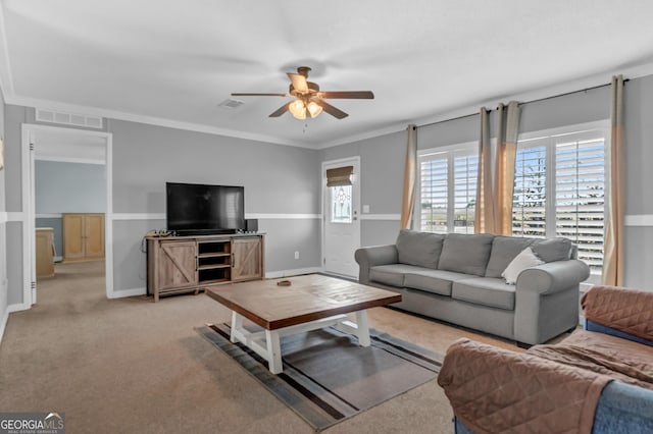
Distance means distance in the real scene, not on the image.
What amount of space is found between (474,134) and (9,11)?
15.0ft

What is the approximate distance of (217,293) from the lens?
120 inches

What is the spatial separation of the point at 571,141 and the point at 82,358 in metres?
4.94

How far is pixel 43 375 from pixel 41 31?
98.4 inches

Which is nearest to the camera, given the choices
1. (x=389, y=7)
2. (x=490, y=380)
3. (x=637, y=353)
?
(x=490, y=380)

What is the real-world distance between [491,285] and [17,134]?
5454 millimetres

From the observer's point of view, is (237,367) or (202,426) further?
(237,367)

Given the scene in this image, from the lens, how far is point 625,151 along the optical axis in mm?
3342

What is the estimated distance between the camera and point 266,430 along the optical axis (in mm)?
1898

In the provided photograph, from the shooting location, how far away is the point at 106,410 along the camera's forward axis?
2.09 metres

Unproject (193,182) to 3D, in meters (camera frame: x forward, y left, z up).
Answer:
(5.51, 2.05, 0.53)

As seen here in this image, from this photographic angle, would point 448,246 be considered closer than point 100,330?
No

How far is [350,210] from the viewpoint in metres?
6.34

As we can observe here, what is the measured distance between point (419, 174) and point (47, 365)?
4.61m

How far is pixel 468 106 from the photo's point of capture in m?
4.51

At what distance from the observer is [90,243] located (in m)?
8.47

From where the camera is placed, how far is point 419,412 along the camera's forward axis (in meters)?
2.07

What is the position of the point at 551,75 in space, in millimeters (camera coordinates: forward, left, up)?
(3512, -2204, 1384)

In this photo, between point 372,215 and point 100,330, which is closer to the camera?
point 100,330

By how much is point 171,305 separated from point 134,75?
2659 millimetres

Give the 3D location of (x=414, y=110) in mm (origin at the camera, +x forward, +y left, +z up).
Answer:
(4727, -1164, 1406)

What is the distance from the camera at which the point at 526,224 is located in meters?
4.04

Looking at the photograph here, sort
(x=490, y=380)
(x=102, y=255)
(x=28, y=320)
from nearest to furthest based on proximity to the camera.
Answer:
1. (x=490, y=380)
2. (x=28, y=320)
3. (x=102, y=255)
